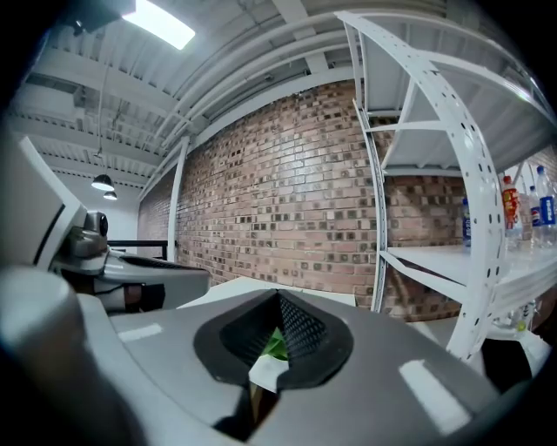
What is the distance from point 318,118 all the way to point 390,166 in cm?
60.8

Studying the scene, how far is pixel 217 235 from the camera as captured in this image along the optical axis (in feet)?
3.836

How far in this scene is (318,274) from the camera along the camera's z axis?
72.7cm

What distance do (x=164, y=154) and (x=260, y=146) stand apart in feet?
9.654

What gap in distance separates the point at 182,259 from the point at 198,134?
6.236ft

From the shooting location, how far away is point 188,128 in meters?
1.533

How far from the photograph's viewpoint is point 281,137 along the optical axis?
3.024 feet

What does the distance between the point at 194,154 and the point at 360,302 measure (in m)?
2.462

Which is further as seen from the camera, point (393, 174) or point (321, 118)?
point (321, 118)

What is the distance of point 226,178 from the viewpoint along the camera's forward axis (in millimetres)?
1171

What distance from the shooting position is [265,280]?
0.891m

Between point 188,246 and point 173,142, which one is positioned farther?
point 173,142

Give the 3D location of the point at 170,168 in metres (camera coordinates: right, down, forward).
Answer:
(-2.218, -1.114, 2.084)

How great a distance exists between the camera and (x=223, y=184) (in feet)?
3.889

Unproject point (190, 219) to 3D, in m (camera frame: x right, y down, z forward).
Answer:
(-1.117, -0.046, 1.451)

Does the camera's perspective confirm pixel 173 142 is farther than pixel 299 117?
Yes

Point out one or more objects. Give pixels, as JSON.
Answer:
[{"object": "leaf", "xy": [275, 342]}]

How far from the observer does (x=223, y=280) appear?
43.20 inches
